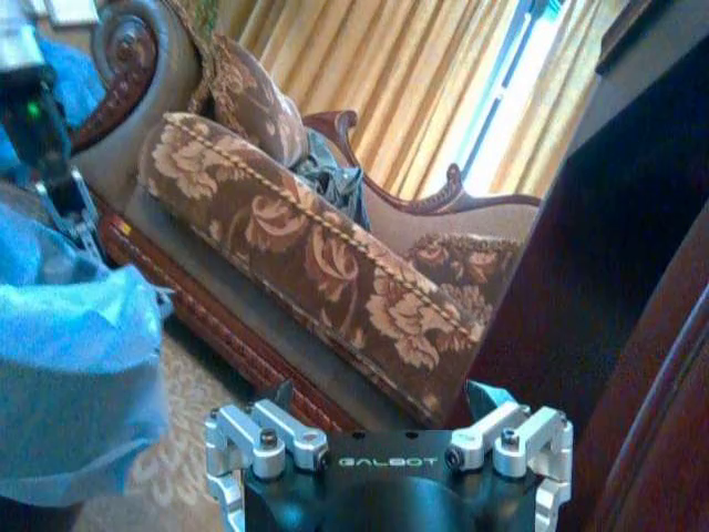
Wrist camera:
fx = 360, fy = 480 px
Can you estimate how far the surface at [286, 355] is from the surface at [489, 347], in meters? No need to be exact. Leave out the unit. 0.54
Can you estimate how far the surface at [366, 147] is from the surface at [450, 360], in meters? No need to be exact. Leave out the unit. 1.81
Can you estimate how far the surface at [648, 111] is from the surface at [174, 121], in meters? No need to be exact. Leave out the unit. 0.95
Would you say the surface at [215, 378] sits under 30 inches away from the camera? No
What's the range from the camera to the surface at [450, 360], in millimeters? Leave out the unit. 790
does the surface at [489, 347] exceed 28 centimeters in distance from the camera Yes
